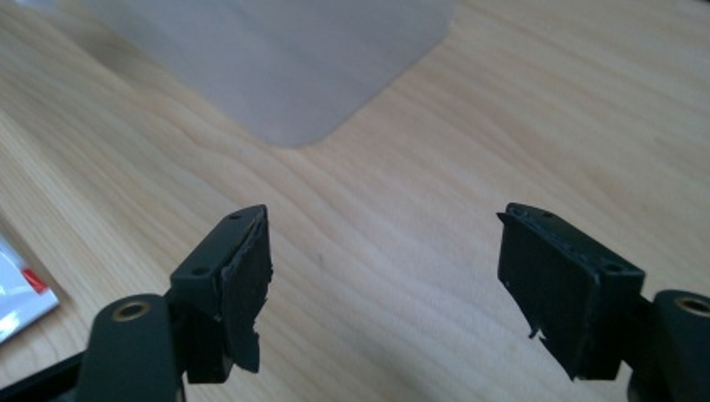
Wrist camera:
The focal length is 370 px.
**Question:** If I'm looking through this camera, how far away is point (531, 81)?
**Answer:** Around 23.9cm.

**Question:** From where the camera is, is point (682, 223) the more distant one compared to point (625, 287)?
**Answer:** yes

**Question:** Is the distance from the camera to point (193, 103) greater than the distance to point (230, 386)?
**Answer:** yes

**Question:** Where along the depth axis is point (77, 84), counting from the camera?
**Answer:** Looks like 21.2cm.

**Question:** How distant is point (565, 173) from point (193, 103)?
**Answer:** About 21.3cm, straight-line.

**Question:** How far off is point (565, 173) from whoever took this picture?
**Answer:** 20.0cm or so.

